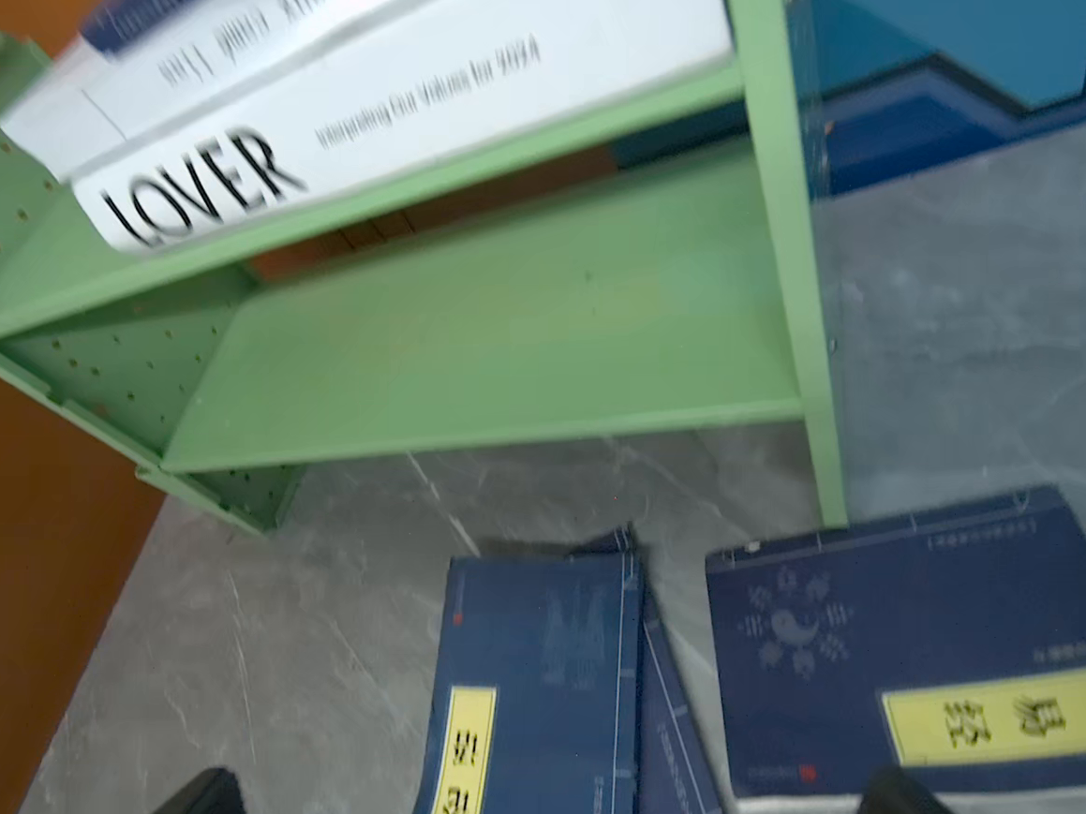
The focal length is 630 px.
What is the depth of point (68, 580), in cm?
66.9
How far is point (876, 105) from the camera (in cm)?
46.3
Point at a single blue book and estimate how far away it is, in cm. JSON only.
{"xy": [954, 636], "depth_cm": 30.7}
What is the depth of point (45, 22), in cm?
49.4
